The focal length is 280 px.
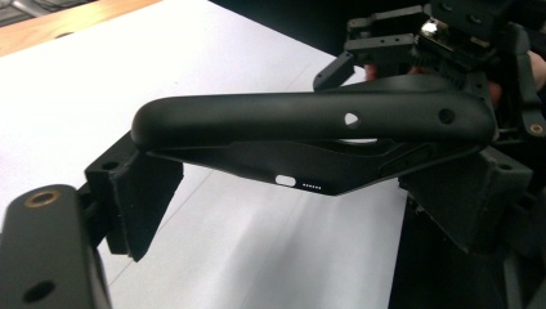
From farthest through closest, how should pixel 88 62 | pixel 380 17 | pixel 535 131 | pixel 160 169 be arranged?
1. pixel 88 62
2. pixel 380 17
3. pixel 535 131
4. pixel 160 169

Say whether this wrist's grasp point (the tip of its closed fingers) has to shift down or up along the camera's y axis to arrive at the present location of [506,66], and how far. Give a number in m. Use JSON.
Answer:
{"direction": "up", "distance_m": 0.052}

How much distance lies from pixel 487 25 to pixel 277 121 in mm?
179

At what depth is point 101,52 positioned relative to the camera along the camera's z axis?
382mm

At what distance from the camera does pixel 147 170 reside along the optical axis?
8.2cm

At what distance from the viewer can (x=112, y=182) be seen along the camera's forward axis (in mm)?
70

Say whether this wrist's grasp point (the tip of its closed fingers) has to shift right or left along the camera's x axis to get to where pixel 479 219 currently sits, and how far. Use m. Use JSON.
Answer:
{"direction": "right", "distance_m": 0.051}

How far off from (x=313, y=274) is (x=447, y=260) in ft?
0.500

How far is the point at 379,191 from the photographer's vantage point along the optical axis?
32.3cm

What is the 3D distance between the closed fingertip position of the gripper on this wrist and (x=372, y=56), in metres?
0.142

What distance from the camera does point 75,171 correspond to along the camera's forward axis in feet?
0.852

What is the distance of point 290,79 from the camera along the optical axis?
0.435 metres

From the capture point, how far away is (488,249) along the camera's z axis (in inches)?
3.04

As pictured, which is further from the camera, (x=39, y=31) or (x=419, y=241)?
(x=39, y=31)

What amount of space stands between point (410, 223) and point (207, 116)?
31.0 cm

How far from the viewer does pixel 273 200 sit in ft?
0.935

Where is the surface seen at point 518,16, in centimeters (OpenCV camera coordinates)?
(14.9, -8.4, 16.9)

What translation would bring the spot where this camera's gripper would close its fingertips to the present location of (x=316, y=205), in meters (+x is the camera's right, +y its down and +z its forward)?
(0.040, 0.058, 0.184)

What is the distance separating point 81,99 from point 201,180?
0.580ft

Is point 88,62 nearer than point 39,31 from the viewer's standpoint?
Yes

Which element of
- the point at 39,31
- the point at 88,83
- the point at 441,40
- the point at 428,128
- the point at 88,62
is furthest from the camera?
the point at 39,31

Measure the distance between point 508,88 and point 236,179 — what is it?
23.0 cm

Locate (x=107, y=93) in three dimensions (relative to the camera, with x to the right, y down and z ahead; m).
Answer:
(-0.199, -0.074, 0.334)

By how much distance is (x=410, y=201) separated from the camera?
33.2 centimetres

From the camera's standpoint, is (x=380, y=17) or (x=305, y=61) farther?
(x=305, y=61)

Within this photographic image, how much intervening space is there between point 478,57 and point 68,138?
1.171 ft

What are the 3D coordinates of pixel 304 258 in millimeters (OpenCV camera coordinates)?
(28, 94, 252)
